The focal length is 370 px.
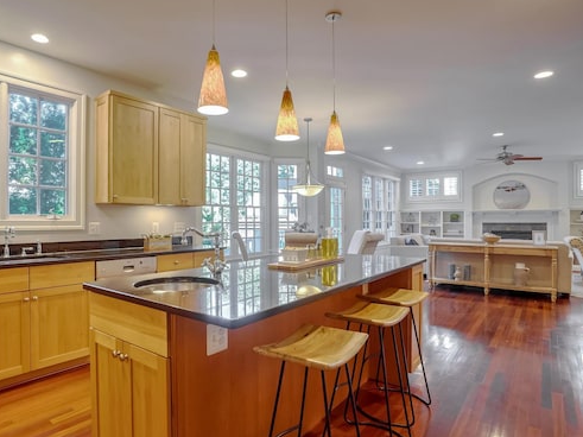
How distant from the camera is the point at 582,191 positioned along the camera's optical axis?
913 centimetres

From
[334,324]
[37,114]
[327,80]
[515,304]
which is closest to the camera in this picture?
[334,324]

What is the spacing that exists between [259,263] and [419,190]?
9445 mm

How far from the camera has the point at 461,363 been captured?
330 centimetres

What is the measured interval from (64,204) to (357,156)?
6.16 meters

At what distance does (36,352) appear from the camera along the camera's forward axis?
261cm

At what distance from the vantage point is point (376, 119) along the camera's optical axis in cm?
545

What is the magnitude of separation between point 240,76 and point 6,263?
8.57 ft

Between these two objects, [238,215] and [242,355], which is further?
[238,215]

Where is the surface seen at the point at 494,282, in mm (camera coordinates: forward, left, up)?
(6431, -3285, -1038)

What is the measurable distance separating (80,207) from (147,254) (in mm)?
796

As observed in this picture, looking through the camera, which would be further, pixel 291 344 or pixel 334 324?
pixel 334 324

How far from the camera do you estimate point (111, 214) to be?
12.0ft

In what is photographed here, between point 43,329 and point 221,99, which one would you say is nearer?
point 221,99

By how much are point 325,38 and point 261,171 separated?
3.56m

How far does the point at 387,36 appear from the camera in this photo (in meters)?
3.00

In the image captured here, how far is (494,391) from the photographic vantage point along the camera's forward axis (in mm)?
2804

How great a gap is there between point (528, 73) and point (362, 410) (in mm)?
3521

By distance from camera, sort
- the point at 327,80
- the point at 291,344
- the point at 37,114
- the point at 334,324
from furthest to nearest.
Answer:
1. the point at 327,80
2. the point at 37,114
3. the point at 334,324
4. the point at 291,344

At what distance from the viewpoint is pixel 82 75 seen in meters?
3.41

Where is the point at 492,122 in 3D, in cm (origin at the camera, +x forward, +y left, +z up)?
(574, -290, 140)

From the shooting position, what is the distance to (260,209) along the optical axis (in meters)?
6.31

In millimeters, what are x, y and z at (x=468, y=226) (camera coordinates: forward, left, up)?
(10304, -4612, -203)
